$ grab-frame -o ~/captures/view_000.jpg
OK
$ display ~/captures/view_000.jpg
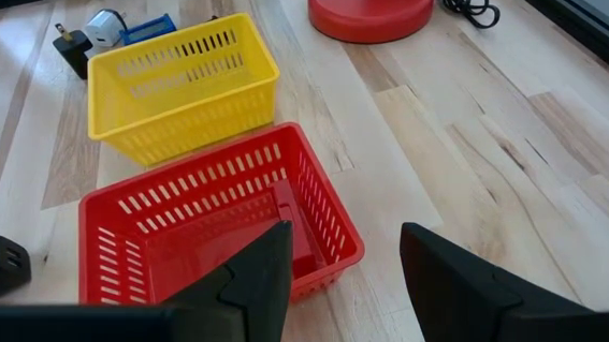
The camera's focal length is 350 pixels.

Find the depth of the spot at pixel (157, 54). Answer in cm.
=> Approximately 34.0 cm.
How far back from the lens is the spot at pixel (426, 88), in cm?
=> Roughly 33.7 cm.
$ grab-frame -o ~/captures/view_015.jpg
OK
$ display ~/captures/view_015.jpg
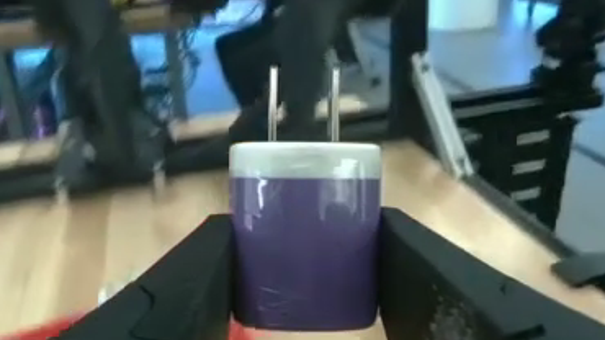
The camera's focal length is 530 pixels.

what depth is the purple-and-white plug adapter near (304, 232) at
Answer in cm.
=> Depth: 9.6 cm.
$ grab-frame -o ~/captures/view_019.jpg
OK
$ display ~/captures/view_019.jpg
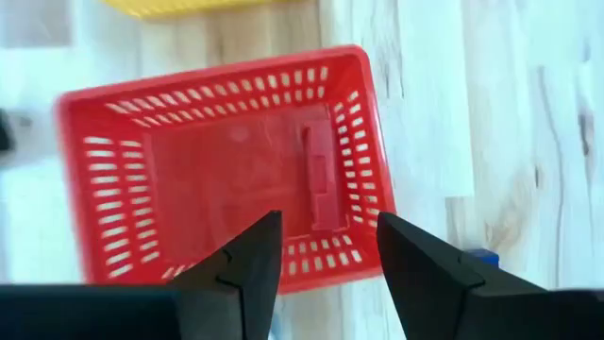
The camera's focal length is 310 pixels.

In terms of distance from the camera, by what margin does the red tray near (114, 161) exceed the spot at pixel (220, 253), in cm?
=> That's about 10.0 cm.
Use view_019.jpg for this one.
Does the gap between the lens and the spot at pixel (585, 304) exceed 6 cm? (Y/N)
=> N
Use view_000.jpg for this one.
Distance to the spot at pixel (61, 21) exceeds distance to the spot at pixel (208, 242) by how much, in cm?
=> The spot at pixel (61, 21) sits 23.1 cm further back.
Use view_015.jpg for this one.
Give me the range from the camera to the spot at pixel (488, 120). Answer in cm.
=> Approximately 69.0 cm.
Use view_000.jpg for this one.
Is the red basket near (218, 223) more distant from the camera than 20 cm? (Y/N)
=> Y
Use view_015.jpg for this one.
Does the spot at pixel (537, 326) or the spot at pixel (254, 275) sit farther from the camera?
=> The more distant is the spot at pixel (254, 275).
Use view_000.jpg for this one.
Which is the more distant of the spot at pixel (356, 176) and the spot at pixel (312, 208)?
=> the spot at pixel (356, 176)
